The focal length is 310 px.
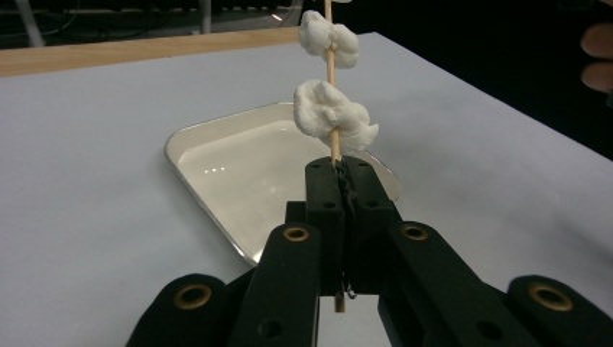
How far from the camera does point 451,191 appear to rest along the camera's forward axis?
30.0 centimetres

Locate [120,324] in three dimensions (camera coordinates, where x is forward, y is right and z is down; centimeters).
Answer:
(16.2, -9.6, 7.8)

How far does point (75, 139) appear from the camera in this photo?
24.6 centimetres

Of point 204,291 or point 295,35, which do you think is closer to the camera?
point 204,291

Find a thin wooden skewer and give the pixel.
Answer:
[331,68]

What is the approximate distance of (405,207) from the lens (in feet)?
0.887

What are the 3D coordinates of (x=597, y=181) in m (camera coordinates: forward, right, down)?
(0.374, 0.350, 0.009)

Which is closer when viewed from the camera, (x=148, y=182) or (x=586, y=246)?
(x=148, y=182)

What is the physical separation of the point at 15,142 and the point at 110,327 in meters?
0.170

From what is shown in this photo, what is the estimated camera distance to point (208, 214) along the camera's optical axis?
0.202m

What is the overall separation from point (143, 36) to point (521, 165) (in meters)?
1.869

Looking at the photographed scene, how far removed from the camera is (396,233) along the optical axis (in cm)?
7.1

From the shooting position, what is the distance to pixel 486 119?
0.432m

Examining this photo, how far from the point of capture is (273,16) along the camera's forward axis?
229.2 cm

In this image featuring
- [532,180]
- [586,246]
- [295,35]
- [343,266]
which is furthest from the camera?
[295,35]

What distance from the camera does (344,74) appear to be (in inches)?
17.08

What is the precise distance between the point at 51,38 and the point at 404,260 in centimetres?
198.2

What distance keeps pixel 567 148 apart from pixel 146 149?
0.511 metres
